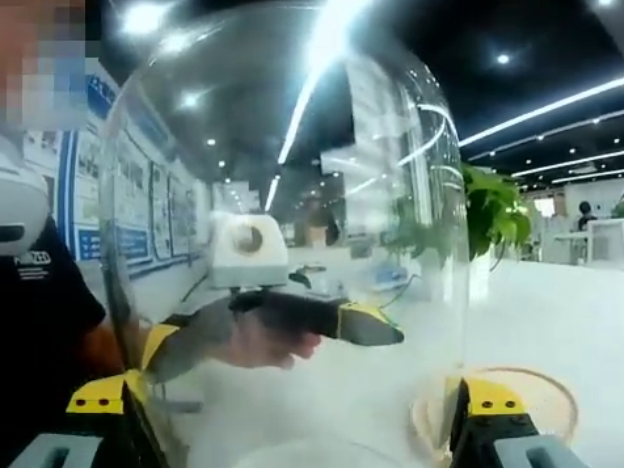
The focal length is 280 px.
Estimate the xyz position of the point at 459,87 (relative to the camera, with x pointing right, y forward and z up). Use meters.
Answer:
(1.896, 2.818, 1.886)

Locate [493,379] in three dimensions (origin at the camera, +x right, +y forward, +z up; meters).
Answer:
(0.196, 0.217, -0.150)

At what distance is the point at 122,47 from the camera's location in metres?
1.652

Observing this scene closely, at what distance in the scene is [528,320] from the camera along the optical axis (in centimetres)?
36.7

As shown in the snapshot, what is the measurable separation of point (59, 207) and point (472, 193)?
6.529ft

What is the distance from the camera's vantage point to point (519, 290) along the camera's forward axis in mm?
565

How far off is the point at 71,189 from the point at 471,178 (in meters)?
2.081

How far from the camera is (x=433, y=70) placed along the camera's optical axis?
2613 mm

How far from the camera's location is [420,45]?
7.426 feet

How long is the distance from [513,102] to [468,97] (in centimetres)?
72.0

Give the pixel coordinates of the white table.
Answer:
(601, 332)

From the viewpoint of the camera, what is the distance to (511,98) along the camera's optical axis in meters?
2.714

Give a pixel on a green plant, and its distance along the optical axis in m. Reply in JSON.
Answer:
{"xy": [489, 207], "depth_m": 0.458}

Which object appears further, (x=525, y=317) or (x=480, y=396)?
(x=525, y=317)

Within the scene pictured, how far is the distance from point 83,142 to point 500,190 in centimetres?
233.0

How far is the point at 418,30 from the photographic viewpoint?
80.86 inches

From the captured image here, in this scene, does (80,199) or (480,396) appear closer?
(480,396)

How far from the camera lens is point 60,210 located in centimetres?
118.7
